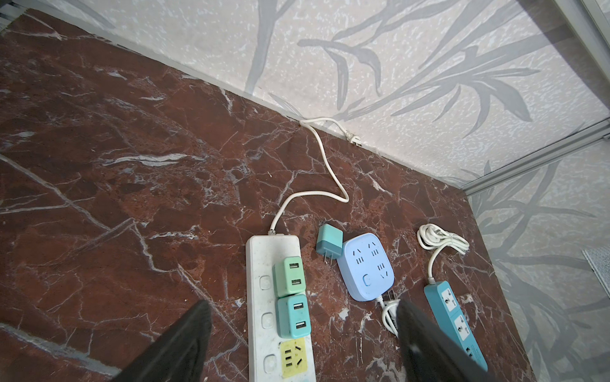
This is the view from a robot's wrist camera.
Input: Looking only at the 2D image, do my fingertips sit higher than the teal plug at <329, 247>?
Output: no
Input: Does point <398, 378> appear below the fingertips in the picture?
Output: yes
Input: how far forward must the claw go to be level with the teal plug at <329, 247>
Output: ~8.9 inches
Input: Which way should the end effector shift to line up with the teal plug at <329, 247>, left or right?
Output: right
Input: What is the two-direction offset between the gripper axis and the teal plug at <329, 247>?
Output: right by 1.8 inches; down by 6.3 inches
